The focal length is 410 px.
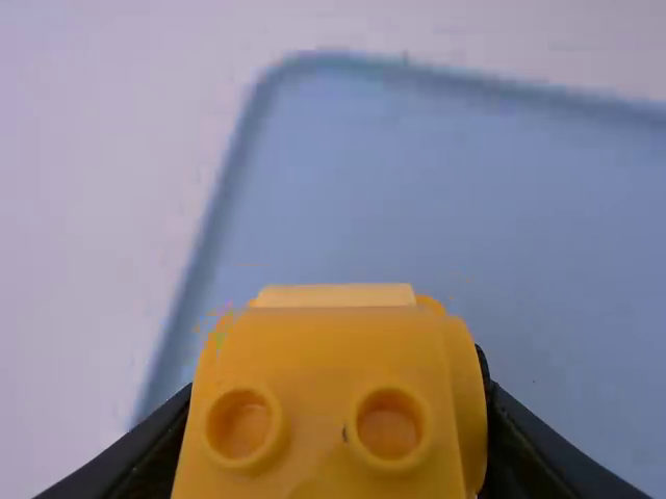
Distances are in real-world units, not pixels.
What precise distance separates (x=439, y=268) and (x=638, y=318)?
7.7 cm

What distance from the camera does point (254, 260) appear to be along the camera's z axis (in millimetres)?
163

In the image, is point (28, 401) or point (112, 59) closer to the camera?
point (28, 401)

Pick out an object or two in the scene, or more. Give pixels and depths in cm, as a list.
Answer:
- yellow-orange block assembly (324, 364): 6.6 cm

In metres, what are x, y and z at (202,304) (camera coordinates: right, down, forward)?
(-0.052, 0.020, 0.160)

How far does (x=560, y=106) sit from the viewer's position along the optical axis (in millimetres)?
186

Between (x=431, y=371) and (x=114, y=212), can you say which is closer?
(x=431, y=371)

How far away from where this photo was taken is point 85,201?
0.178 metres

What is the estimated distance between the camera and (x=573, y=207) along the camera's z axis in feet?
0.558

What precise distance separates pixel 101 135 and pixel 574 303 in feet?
0.714

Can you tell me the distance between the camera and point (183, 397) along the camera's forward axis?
7.3 centimetres

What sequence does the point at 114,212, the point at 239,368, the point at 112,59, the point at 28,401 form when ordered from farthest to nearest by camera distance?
the point at 112,59 > the point at 114,212 > the point at 28,401 > the point at 239,368

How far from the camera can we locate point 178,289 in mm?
164

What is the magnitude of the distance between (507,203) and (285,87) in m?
0.113

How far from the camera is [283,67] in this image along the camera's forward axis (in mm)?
201

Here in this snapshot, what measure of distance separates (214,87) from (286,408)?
0.585 ft

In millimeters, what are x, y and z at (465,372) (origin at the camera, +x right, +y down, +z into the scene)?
(24, 22, 75)

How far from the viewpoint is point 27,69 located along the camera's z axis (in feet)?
0.664
